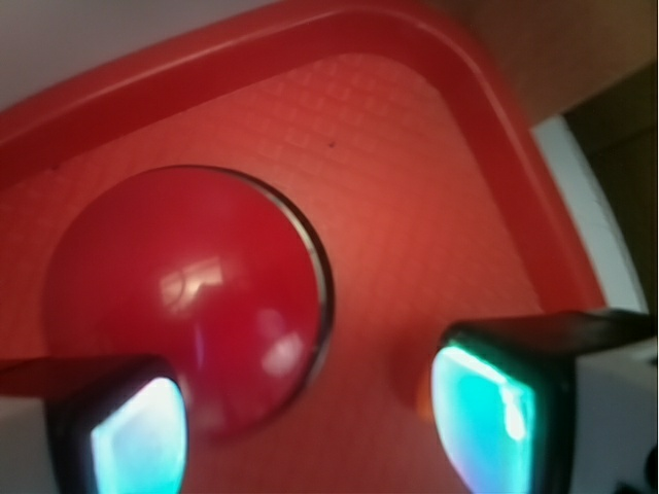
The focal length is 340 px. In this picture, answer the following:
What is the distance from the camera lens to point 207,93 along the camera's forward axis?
4.70 inches

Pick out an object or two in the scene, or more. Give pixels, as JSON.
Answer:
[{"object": "red button", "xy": [185, 292]}]

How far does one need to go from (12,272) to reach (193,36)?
0.101m

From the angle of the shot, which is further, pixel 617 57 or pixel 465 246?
pixel 465 246

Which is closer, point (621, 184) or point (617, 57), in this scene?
point (617, 57)

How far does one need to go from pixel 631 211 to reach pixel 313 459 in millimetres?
179

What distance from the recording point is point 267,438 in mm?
114

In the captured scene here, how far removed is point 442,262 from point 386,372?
1.79 inches

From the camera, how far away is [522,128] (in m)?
0.117

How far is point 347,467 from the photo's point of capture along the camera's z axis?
0.381 feet

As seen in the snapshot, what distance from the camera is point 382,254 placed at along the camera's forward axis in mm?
125

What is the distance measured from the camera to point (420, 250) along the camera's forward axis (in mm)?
127

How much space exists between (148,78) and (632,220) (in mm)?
213

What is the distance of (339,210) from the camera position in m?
0.124

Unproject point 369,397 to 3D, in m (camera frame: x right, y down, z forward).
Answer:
(0.020, 0.052, 0.119)

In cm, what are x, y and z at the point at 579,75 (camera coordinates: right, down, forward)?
(8.4, -5.6, 9.8)

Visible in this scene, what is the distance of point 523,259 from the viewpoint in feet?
0.427

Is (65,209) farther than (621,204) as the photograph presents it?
No
